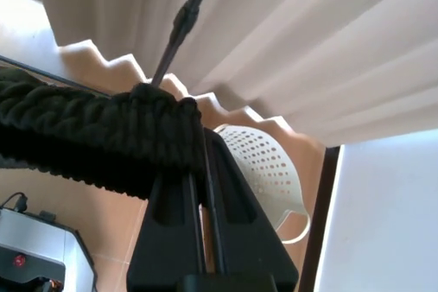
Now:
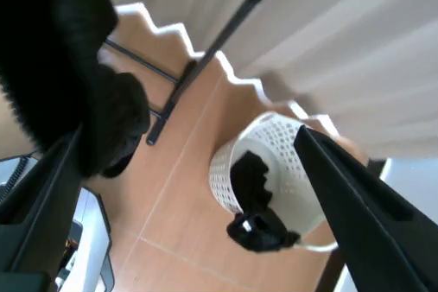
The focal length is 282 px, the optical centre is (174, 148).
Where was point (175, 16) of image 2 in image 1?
[122, 50]
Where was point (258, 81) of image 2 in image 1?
[212, 95]
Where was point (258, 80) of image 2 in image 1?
[212, 94]
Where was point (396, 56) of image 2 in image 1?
[319, 61]
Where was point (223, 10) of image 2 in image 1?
[163, 40]
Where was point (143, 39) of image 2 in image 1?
[97, 72]
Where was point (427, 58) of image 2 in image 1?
[342, 60]
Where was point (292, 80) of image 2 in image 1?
[241, 90]
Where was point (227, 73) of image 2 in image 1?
[182, 92]
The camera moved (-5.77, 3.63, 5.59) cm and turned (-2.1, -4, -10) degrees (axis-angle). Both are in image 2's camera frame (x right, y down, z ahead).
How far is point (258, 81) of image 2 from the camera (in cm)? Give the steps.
Same point in image 1: (212, 95)
Lens distortion: small
Corrected for the turn = (212, 95) rotated by (2.1, 4, 10) degrees = (242, 93)
Parallax in x = 242 − 258 = -16 px
Pixels from centre = 242 − 174 = 68 px
Depth = (focal length × move right − pixels from centre × move ahead) / parallax = (282 × (-5.77) − 68 × 5.59) / (-16) = (-1627.14 − 380.12) / (-16) = -2007.26 / (-16) = 125.5 cm
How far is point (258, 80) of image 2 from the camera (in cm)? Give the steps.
Same point in image 1: (212, 94)
Lens distortion: small
Corrected for the turn = (212, 94) rotated by (2.1, 4, 10) degrees = (242, 92)
Parallax in x = 242 − 258 = -16 px
Pixels from centre = 242 − 174 = 68 px
Depth = (focal length × move right − pixels from centre × move ahead) / parallax = (282 × (-5.77) − 68 × 5.59) / (-16) = (-1627.14 − 380.12) / (-16) = -2007.26 / (-16) = 125.5 cm
